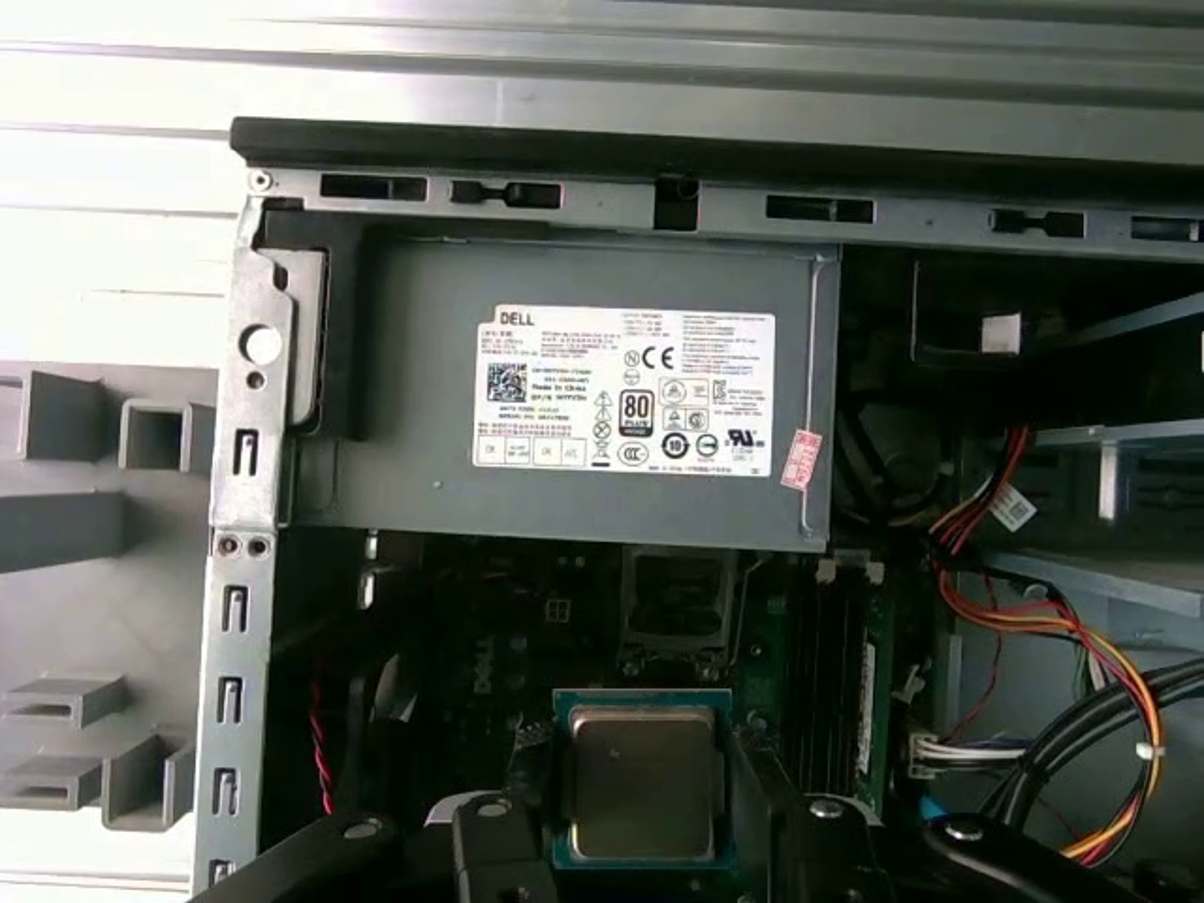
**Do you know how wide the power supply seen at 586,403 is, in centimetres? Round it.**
8

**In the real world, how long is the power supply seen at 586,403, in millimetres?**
123

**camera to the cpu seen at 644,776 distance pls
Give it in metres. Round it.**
0.15

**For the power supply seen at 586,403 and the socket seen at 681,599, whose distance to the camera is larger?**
socket

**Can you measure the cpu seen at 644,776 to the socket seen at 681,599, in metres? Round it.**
0.17

